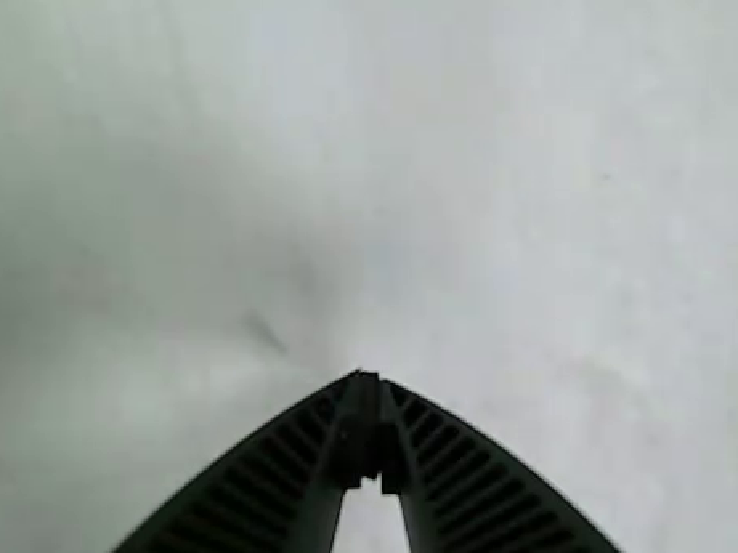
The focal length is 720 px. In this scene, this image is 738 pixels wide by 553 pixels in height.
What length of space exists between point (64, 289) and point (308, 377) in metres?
0.047

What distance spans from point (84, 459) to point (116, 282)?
0.041 m

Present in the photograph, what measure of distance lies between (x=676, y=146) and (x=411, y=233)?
0.153 feet

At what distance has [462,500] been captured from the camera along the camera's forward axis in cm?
9.7

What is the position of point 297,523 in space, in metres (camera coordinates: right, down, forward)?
(-0.009, 0.032, 0.094)

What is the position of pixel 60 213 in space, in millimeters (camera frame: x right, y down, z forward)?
(-53, -11, 130)

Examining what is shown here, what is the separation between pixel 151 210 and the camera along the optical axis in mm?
129

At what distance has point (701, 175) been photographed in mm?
120

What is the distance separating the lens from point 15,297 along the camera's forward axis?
137 mm

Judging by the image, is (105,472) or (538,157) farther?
(105,472)

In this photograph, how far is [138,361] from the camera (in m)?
0.141

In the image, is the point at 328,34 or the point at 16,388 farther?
the point at 16,388

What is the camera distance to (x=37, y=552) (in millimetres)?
160

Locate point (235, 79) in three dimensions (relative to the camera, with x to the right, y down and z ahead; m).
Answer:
(-0.021, -0.032, 0.119)

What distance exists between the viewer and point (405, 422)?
0.385 ft

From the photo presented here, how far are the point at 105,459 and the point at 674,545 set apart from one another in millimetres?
120

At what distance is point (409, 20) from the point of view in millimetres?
114

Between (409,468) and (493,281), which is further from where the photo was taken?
(493,281)

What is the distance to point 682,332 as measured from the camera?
131 mm

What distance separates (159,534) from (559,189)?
0.081 metres
